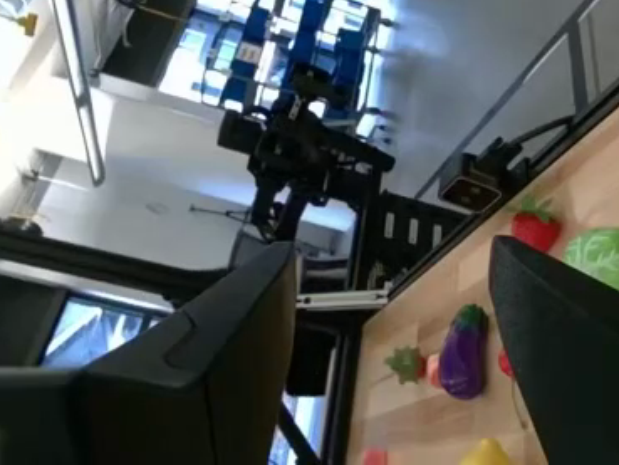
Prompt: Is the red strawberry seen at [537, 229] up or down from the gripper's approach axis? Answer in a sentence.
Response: It's down in the gripper's frame.

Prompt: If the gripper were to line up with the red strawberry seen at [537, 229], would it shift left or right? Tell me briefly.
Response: Easy: right.

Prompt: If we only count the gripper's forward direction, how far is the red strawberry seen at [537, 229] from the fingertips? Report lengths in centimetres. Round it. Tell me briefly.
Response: 25 cm in the pointing direction.

